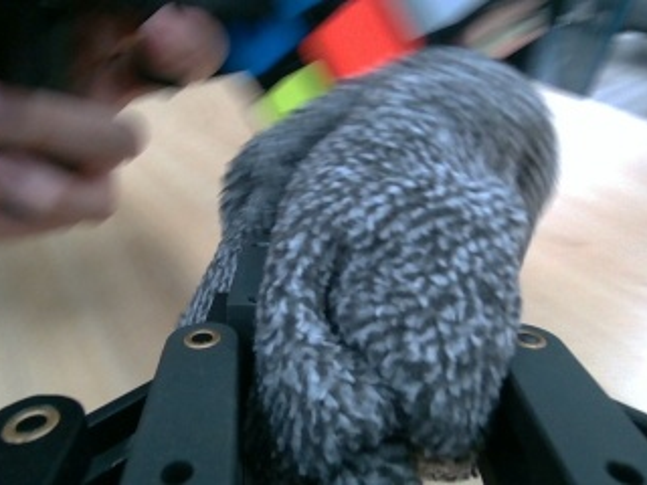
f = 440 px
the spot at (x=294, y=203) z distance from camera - 2.9 in
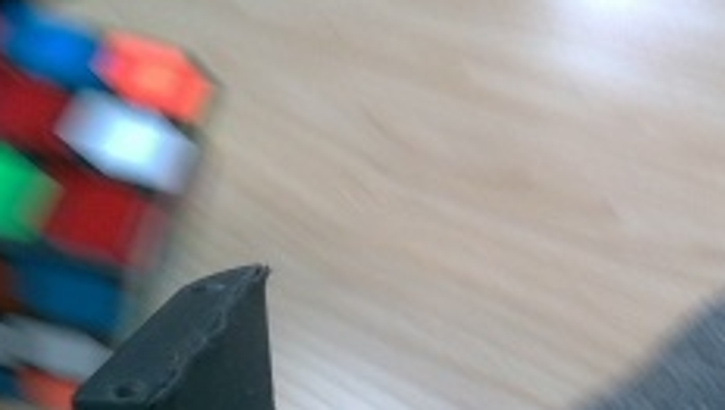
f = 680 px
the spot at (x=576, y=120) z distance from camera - 12.8 in
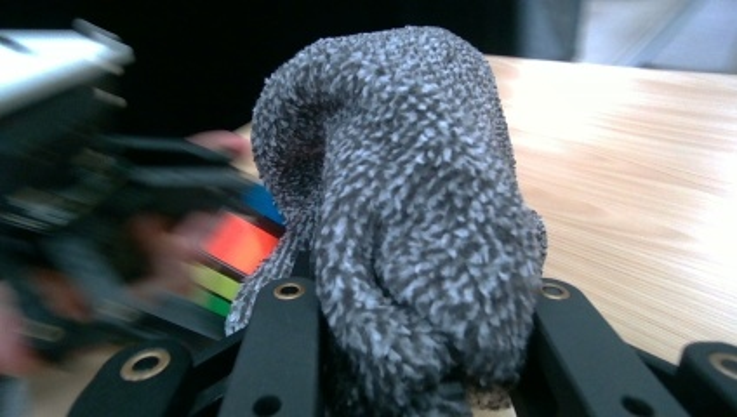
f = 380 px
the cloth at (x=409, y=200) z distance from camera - 2.7 in
